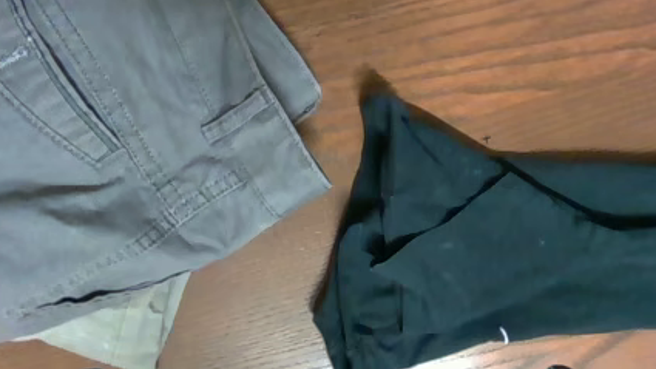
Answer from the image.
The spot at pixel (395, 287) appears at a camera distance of three hundred forty-seven millimetres.
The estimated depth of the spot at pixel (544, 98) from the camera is three hundred sixty-two millimetres.
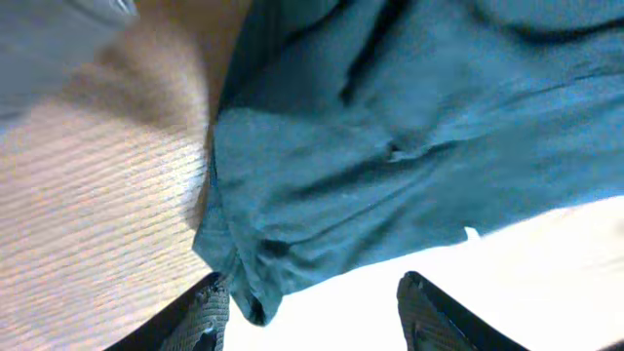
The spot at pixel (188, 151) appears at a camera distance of one hundred thirty-one millimetres.
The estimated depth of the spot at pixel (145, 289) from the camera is one hundred fifty-seven millimetres.
